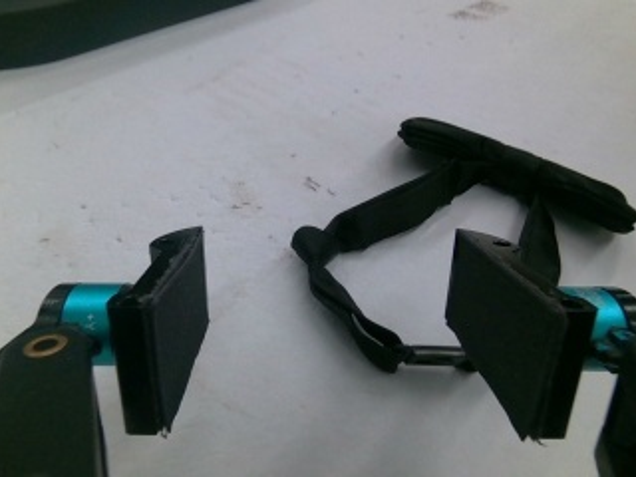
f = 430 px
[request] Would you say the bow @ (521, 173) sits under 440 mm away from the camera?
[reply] Yes.
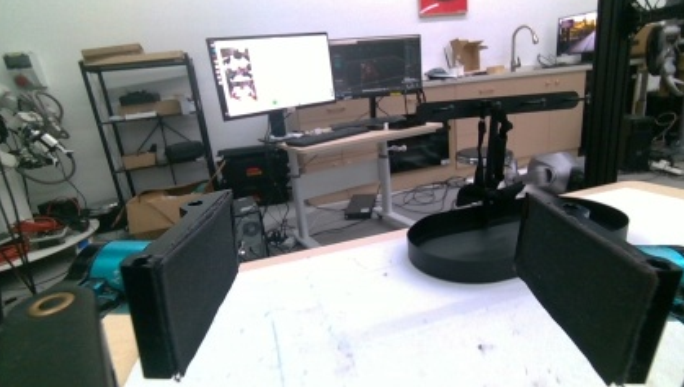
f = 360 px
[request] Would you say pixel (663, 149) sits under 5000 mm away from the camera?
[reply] Yes.
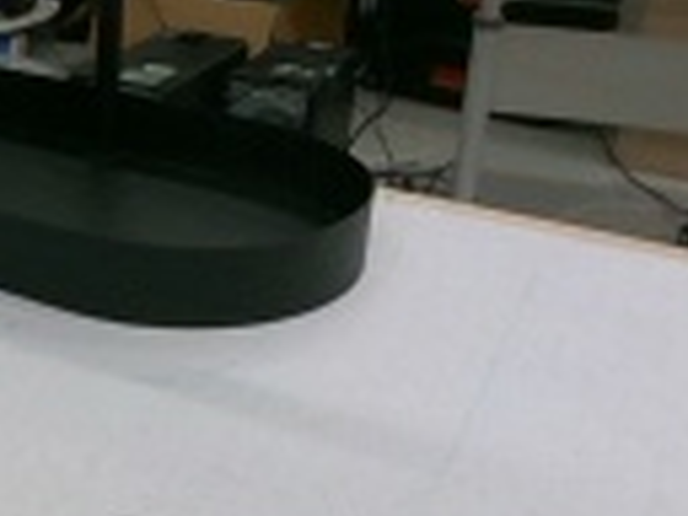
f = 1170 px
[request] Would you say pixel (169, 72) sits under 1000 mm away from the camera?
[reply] No.
